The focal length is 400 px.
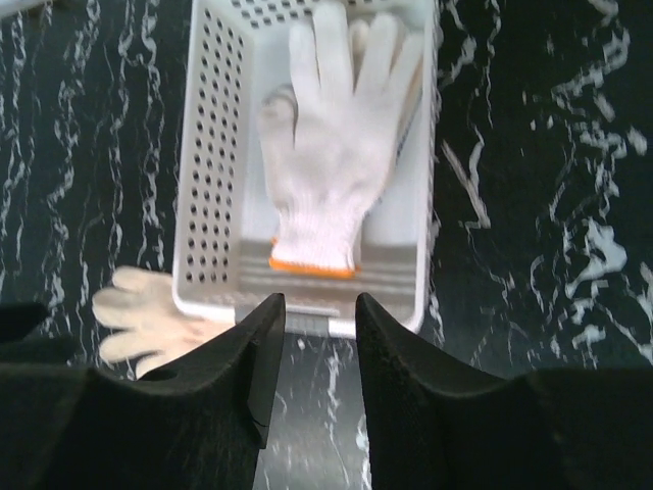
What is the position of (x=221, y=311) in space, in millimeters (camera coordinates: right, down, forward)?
(-83, 49, 316)

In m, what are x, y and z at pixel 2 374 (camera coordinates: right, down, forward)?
(-0.028, 0.011, 0.034)

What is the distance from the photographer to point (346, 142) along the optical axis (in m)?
0.341

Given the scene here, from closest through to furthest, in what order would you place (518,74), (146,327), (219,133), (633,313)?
(633,313) < (518,74) < (219,133) < (146,327)

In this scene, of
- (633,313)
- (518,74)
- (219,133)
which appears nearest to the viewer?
(633,313)

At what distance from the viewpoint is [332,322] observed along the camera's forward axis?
28.0cm

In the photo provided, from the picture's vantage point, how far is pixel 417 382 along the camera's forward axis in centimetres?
6.8

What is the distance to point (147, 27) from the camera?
0.487 meters

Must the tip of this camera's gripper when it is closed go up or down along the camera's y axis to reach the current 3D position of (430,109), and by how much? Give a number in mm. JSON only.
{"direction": "up", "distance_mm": 113}

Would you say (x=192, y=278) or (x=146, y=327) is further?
(x=146, y=327)

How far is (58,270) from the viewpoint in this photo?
52.4 centimetres

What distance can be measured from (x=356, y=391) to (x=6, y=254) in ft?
1.793

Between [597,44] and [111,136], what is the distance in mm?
517

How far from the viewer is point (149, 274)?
1.480ft

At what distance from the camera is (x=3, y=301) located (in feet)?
1.858

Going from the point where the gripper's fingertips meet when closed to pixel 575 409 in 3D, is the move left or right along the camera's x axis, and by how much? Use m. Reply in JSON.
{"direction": "right", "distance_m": 0.022}

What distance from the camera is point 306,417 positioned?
0.370 m

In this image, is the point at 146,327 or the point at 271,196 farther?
the point at 146,327

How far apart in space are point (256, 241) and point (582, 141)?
292 millimetres

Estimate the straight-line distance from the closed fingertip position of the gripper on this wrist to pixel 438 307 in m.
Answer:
0.210

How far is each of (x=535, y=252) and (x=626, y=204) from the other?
0.070 metres

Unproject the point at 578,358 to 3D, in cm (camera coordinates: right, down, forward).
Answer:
(18.5, 8.1, 29.3)

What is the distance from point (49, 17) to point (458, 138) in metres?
0.605

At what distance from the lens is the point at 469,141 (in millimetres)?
332

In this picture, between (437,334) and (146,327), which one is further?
(146,327)

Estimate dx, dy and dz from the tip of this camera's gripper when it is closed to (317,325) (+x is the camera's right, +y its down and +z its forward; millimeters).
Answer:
(-4, 34, 135)

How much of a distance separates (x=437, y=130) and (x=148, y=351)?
385 millimetres
